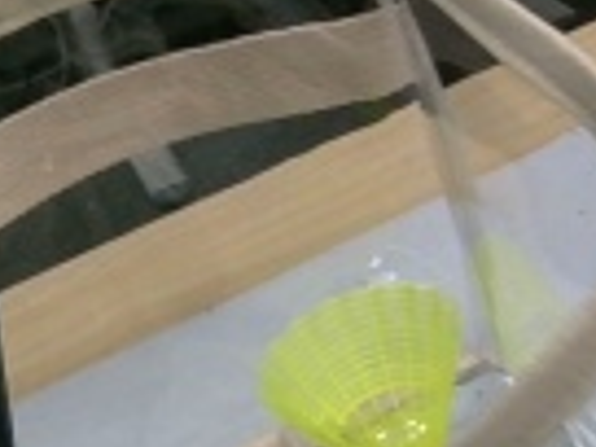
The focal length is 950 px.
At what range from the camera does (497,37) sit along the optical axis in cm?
18.0

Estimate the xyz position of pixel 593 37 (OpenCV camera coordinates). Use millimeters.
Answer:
(175, -109, 553)

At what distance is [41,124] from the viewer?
27.3 cm

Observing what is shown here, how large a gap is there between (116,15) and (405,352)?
0.132 metres

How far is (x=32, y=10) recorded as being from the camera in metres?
0.245

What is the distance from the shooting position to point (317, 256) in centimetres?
43.0

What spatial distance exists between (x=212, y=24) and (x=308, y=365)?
0.111m

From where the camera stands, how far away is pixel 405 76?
0.842 feet

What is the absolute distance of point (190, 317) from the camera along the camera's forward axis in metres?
0.417

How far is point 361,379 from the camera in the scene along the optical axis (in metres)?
0.297

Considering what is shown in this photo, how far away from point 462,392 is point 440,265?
0.081 meters

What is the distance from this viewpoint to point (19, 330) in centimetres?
43.6

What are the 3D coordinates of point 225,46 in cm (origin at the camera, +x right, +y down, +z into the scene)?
(-1.9, -4.7, 26.2)

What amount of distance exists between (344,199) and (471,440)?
1.060 feet

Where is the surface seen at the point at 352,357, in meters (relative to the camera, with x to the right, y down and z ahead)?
(0.018, 0.043, 0.302)

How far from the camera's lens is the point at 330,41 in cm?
25.4
